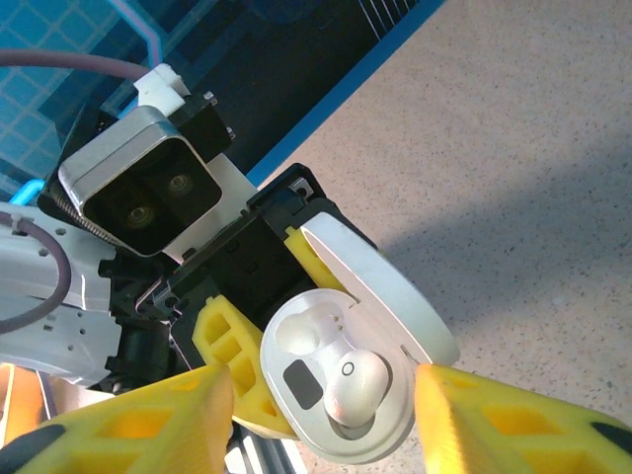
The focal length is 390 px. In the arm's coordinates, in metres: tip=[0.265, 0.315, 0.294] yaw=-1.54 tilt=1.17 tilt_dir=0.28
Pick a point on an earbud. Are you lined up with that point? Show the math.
Earbud: pixel (356, 389)
Going straight down, the gripper lands at: (358, 401)
Error right in the image ≈ 0.000 m
Error up in the image ≈ 0.003 m
Image right, in the arm's axes = (cos(yaw), sin(yaw)) = (cos(-1.54), sin(-1.54)) = (0.031, -1.000)
Image up, in the arm's axes = (-sin(yaw), cos(yaw)) = (1.000, 0.031)
Move = error right * image right + error up * image up = 0.000 * (0.031, -1.000) + 0.003 * (1.000, 0.031) = (0.003, 0.000) m
New position = tip + move = (0.265, 0.315) + (0.003, 0.000) = (0.268, 0.315) m
Distance to move = sqrt(0.003^2 + 0.000^2) = 0.003 m
Lined up (within 0.02 m)? 0.003 < 0.02, so yes
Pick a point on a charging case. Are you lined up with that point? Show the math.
Charging case: pixel (343, 325)
Going straight down, the gripper lands at: (358, 401)
Error right in the image ≈ -0.006 m
Error up in the image ≈ 0.026 m
Image right, in the arm's axes = (cos(yaw), sin(yaw)) = (cos(-1.54), sin(-1.54)) = (0.031, -1.000)
Image up, in the arm's axes = (-sin(yaw), cos(yaw)) = (1.000, 0.031)
Move = error right * image right + error up * image up = -0.006 * (0.031, -1.000) + 0.026 * (1.000, 0.031) = (0.026, 0.007) m
New position = tip + move = (0.265, 0.315) + (0.026, 0.007) = (0.291, 0.322) m
Distance to move = sqrt(0.026^2 + 0.007^2) = 0.027 m
Lined up (within 0.02 m)? 0.027 >= 0.02, so no
